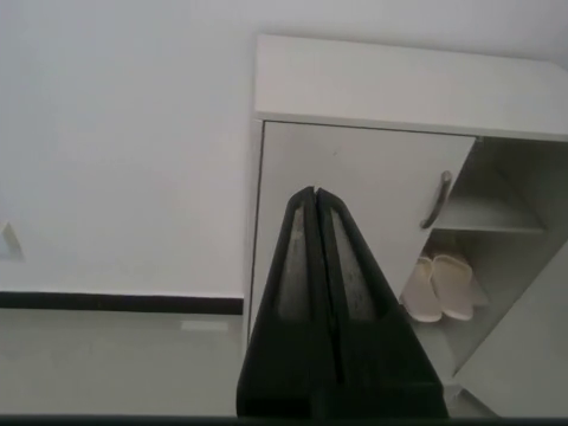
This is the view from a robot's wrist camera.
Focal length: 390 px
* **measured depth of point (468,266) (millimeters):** 699
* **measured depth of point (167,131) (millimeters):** 627
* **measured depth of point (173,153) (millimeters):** 652
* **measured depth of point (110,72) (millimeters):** 563
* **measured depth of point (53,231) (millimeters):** 753
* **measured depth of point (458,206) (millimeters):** 588
